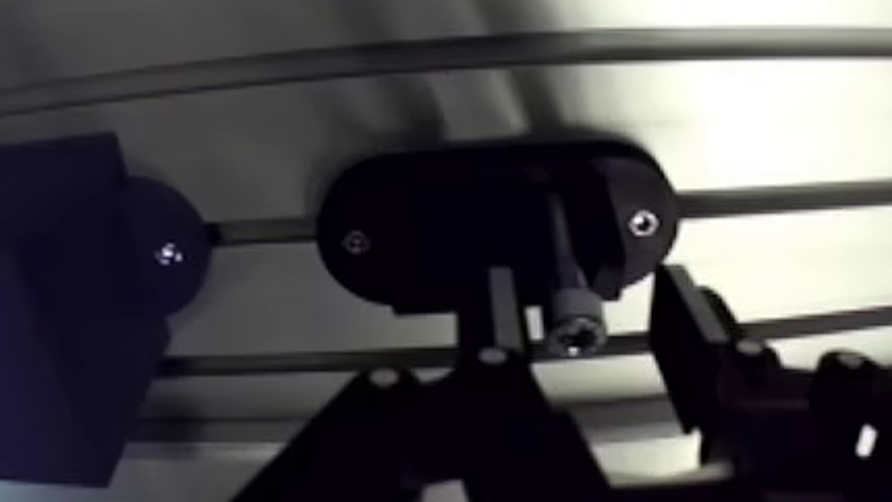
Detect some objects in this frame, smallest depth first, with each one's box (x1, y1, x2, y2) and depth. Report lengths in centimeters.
1. metal bolt: [548, 315, 608, 357], 18.5 cm
2. black oval mount: [317, 139, 678, 313], 22.2 cm
3. metal bolt: [629, 210, 660, 239], 22.4 cm

